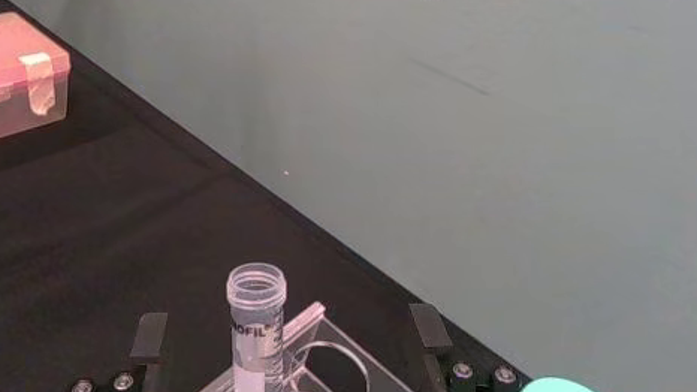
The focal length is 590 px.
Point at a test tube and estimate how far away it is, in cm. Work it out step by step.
Location: (256, 285)
Edge pixels: (234, 359), (281, 359)
Apparent span = 281 - 234 = 47 px
True span ~ 1.5 cm
Distance = focal length * true span / apparent span = 590 * 1.5 / 47 = 18.8 cm
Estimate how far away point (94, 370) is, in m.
0.280
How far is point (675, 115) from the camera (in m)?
0.535
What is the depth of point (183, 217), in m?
0.374
